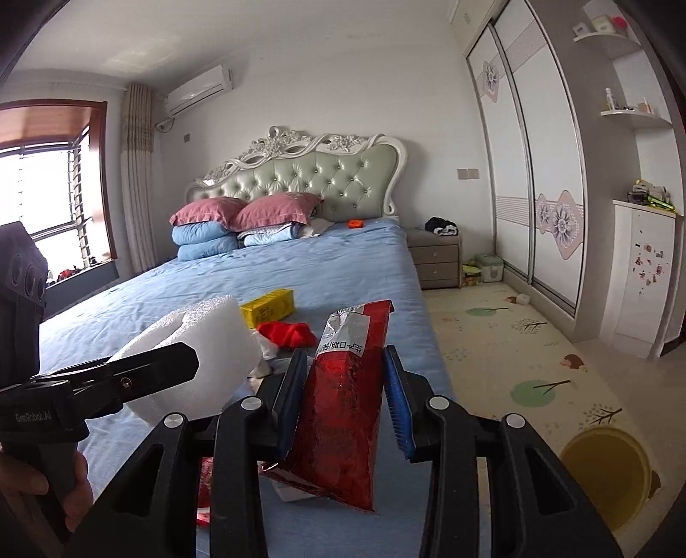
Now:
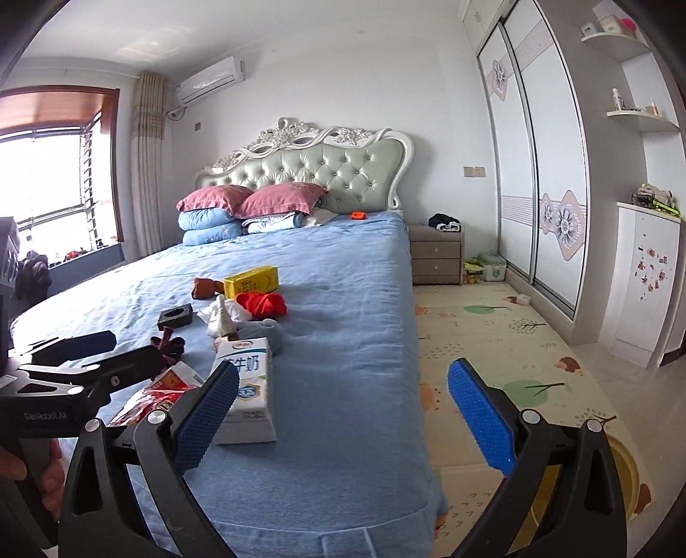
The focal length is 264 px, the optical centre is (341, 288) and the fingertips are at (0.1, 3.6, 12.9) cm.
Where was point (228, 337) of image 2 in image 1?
[264, 378]
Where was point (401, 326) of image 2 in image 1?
[433, 349]
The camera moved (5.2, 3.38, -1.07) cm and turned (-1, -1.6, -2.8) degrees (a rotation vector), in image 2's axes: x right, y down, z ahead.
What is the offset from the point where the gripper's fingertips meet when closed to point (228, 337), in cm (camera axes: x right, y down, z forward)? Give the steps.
Match in image 1: (264, 378)
Lens distortion: too large to triangulate
Depth by eye: about 28.8 cm
Right of the camera: about -13.4 cm
Down from the camera: about 5.7 cm
Offset = (right, down, depth) - fingertips = (-13.4, 5.7, 28.8) - (0.1, 3.6, 12.9) = (-13.5, 2.1, 15.9) cm
Is that point where the fingertips would close? no
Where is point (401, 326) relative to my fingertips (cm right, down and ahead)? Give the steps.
Match in image 1: (433, 349)
Lens distortion: too large to triangulate
Depth by eye: about 36.7 cm
Right of the camera: about 8.5 cm
Down from the camera: about 5.3 cm
Offset = (right, down, depth) - fingertips = (8.5, 5.3, 36.7) - (0.1, 3.6, 12.9) = (8.4, 1.7, 23.8) cm
Is that point where the fingertips would close? no
